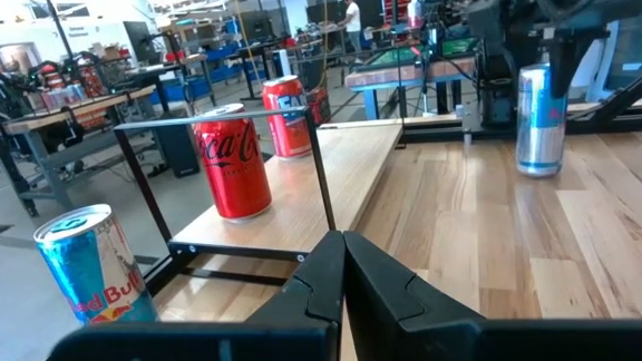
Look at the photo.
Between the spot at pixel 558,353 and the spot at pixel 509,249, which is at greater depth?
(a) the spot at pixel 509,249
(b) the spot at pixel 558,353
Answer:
a
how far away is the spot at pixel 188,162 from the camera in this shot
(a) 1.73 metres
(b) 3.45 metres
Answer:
b
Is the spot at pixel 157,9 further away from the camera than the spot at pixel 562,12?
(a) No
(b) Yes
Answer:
b
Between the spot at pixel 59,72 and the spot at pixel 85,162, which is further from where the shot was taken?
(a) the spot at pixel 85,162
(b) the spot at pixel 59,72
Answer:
a
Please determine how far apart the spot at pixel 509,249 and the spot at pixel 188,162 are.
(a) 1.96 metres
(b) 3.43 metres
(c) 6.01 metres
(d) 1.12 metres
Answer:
b
